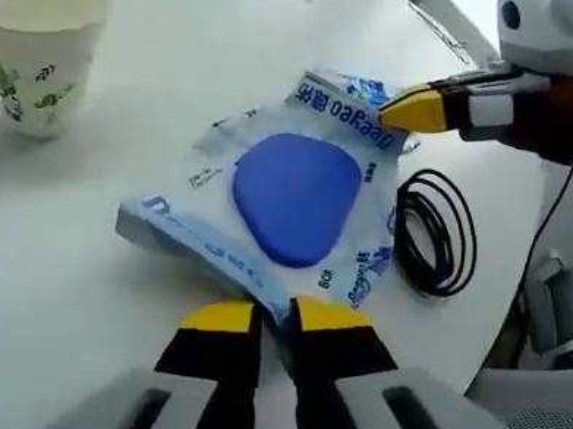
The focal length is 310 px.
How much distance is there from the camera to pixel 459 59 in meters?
1.085

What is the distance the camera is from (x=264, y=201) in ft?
0.513

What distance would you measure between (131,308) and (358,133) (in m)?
0.187

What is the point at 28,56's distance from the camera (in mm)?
80

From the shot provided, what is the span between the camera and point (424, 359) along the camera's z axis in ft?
0.693

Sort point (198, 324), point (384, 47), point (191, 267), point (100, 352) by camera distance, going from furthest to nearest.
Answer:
point (384, 47) > point (191, 267) > point (100, 352) > point (198, 324)

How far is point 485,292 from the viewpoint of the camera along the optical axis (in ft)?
0.997

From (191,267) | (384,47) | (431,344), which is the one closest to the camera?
(191,267)

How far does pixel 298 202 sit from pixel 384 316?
0.114 m

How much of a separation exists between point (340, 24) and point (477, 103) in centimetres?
37.2

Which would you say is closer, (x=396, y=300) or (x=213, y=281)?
(x=213, y=281)

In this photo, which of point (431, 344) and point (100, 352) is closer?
point (100, 352)

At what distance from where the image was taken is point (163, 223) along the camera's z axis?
0.107m

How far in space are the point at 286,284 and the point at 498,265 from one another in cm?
36.6

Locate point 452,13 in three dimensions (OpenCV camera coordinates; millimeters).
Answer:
(1390, -1564, 1861)

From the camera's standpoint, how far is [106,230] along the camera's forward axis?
5.43 inches

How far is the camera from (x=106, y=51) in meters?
0.178

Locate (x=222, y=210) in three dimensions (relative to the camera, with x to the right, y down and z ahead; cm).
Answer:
(-3.0, -0.2, 14.5)

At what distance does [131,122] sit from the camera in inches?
6.67

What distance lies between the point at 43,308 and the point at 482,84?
0.297m

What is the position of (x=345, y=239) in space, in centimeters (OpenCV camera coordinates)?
(3.3, 1.5, 17.4)

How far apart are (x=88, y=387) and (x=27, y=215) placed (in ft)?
0.287

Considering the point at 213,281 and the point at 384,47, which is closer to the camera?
the point at 213,281
